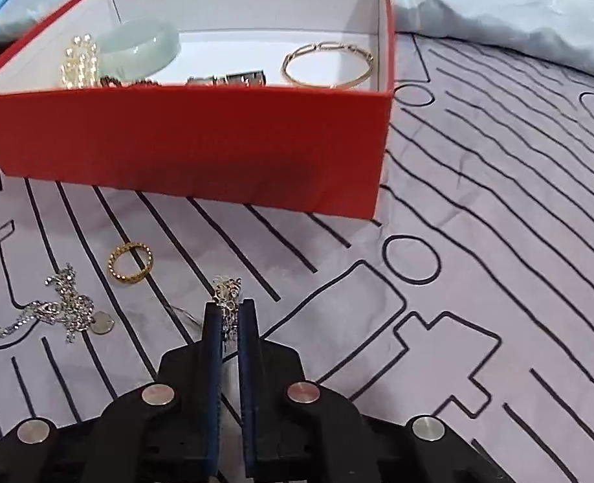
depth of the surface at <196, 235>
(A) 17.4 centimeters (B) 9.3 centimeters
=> A
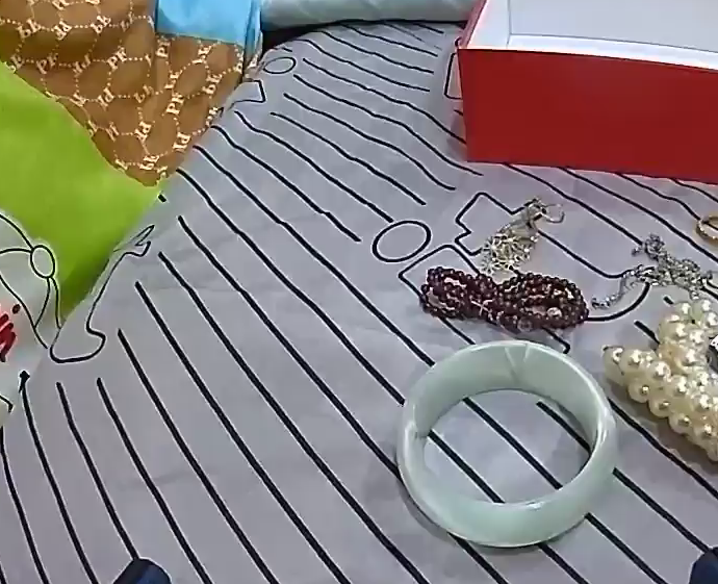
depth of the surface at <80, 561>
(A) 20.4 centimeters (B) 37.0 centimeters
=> A
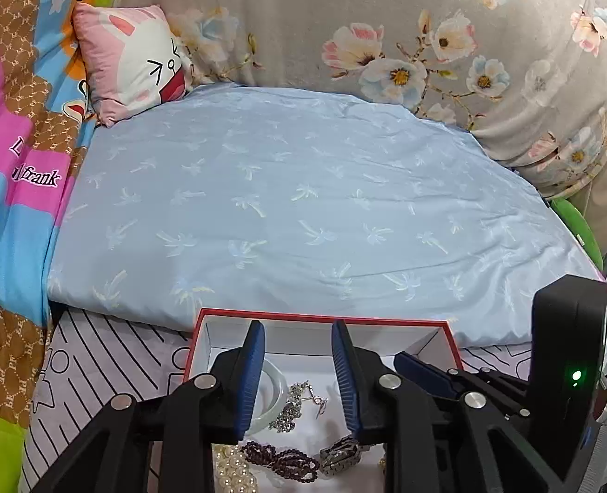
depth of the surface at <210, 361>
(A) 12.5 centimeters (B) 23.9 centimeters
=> B
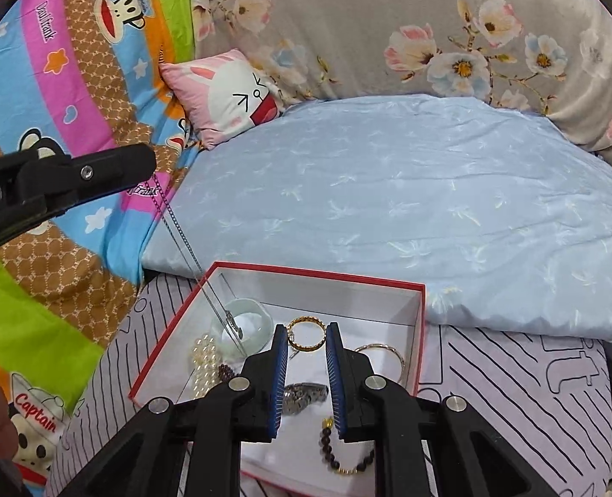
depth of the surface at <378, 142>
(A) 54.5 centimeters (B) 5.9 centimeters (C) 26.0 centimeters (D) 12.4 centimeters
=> A
